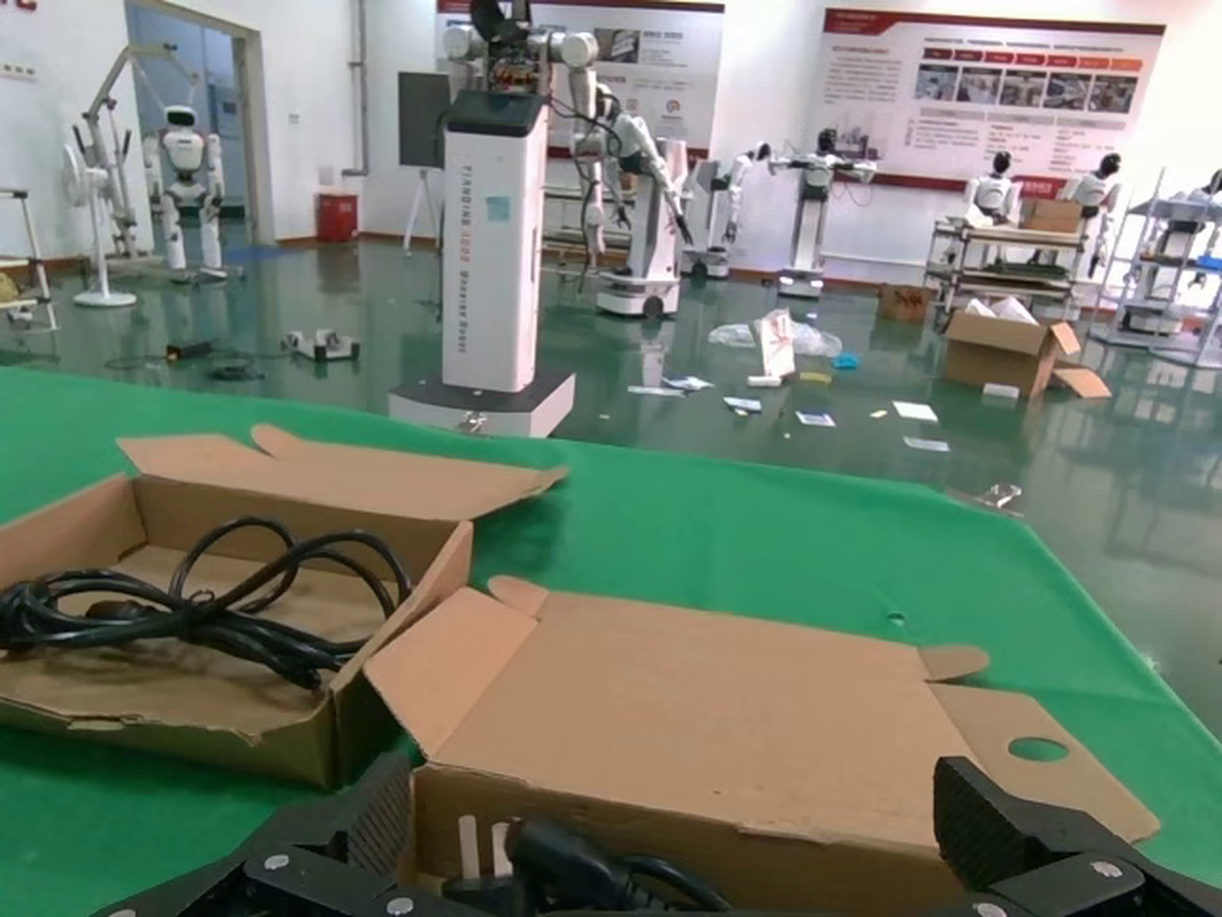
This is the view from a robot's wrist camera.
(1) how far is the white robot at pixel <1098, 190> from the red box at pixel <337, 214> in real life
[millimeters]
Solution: 6434 mm.
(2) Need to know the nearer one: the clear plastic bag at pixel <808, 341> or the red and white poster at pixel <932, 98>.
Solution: The clear plastic bag.
